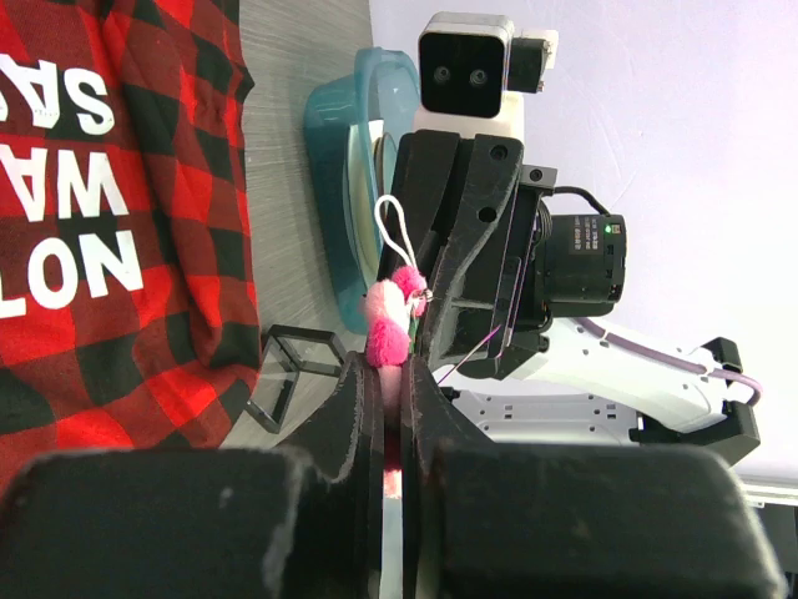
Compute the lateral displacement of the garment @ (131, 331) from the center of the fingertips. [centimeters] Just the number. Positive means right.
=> -16.3
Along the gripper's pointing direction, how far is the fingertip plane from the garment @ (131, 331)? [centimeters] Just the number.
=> 9.9
